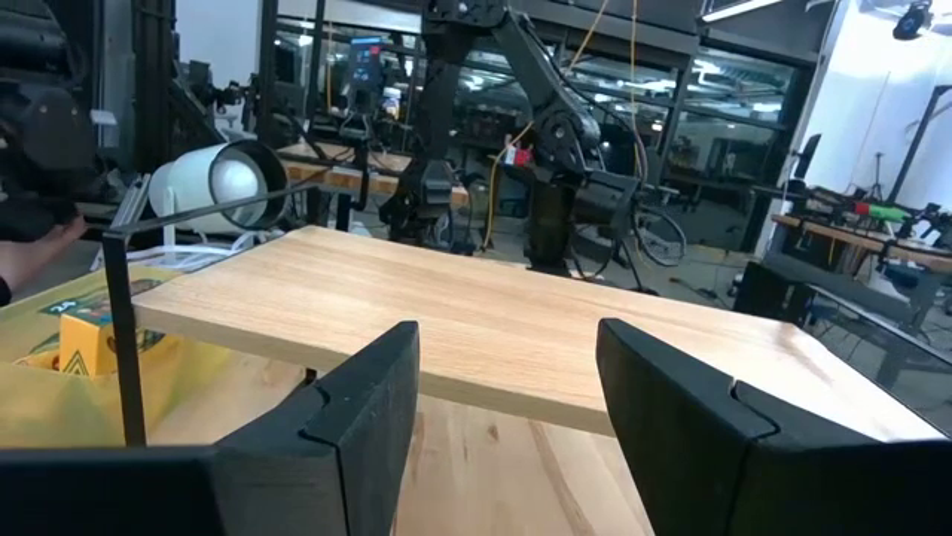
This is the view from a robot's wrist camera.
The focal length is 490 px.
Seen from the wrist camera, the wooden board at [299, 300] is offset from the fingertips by 106 mm to the left.
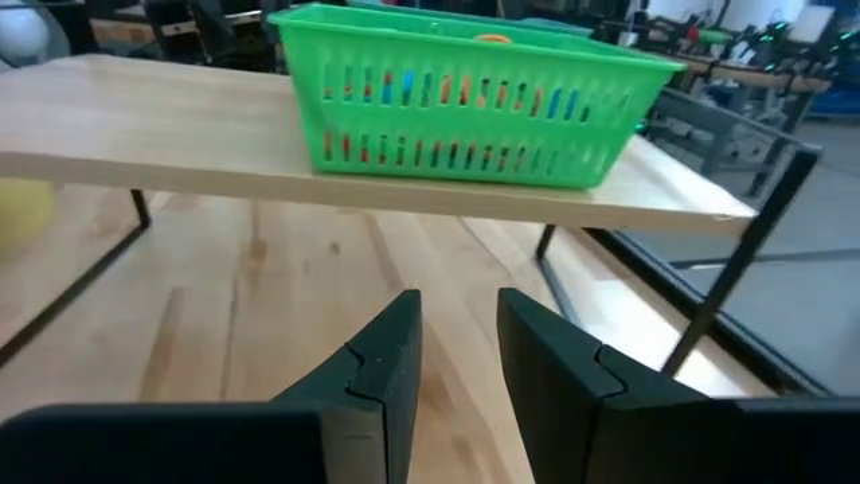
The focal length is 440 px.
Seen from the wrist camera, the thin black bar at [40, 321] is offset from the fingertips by 269 mm to the left.
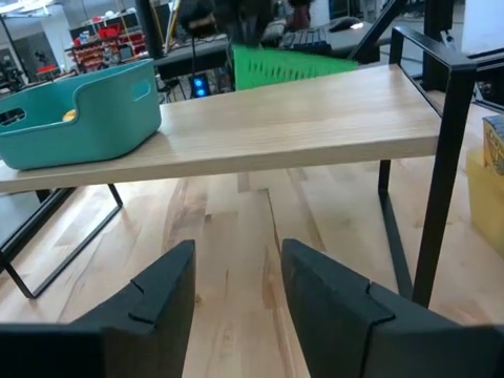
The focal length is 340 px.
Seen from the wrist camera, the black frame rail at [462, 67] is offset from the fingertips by 108 mm to the right.
